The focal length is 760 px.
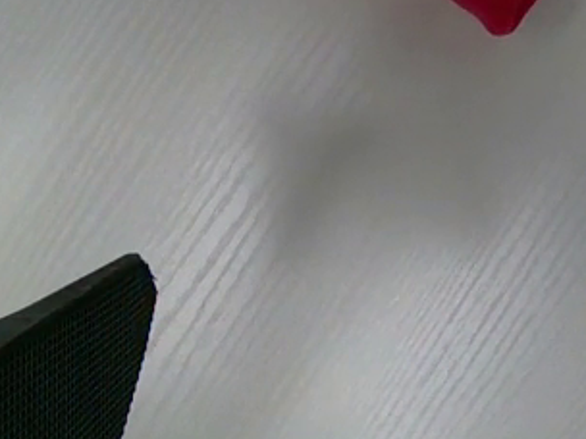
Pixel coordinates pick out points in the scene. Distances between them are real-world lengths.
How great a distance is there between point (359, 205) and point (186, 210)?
59 mm

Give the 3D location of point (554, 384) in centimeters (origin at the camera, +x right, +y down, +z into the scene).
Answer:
(9.1, 5.8, 25.8)

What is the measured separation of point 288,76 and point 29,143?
9.0 cm

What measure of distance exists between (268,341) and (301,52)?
3.91 inches

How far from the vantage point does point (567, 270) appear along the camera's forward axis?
0.250 metres

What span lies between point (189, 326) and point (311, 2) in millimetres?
117

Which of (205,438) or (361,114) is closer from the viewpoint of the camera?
(361,114)

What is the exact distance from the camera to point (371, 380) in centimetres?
26.5

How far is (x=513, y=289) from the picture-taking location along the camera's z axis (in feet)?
0.830

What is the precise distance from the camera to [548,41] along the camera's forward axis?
0.236 m

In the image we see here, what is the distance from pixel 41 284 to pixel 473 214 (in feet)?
0.492

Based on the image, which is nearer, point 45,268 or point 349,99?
point 349,99

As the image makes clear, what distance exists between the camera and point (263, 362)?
26.8 centimetres

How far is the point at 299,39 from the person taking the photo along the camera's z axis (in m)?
0.246

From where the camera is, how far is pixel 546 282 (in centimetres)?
25.1

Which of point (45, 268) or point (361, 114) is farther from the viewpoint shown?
point (45, 268)

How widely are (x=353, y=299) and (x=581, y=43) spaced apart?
114mm

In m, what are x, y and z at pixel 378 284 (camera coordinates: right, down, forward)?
(0.030, 0.022, 0.258)

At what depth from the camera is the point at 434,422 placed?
0.265 metres

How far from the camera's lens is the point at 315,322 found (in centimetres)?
26.3

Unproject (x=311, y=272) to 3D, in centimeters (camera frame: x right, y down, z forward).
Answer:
(0.7, 1.8, 26.0)
